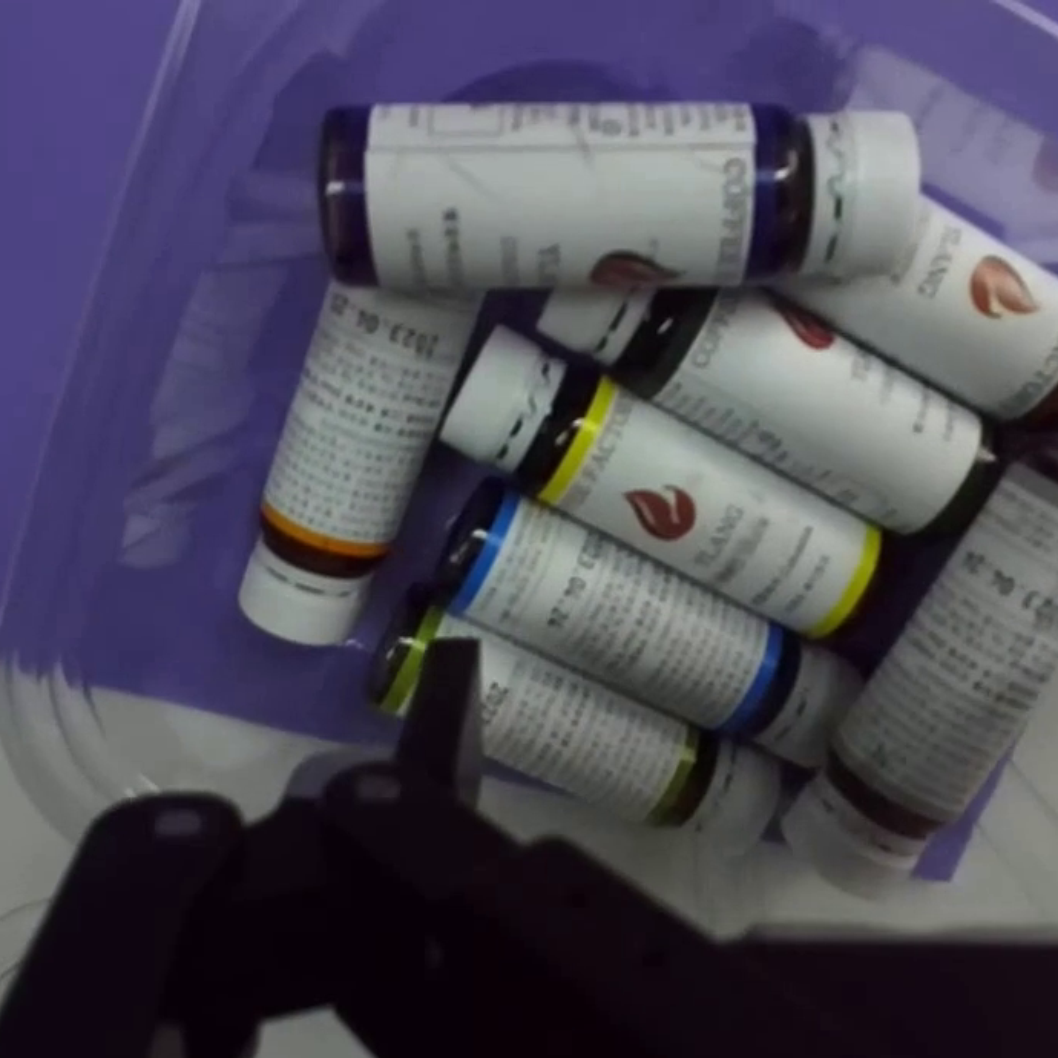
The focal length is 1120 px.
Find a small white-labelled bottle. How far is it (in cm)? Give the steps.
Pixel: (676, 779)
Endpoints: (383, 642), (767, 823)
Span in the image = sqrt((767 - 383)**2 + (823 - 642)**2) = 425 px
Actual span ~ 7.7 cm
Distance = focal length * actual span / span in the image = 1120 * 7.7 / 425 = 20.3 cm
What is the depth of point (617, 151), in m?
0.143
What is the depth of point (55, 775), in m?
0.227
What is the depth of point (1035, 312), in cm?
17.4
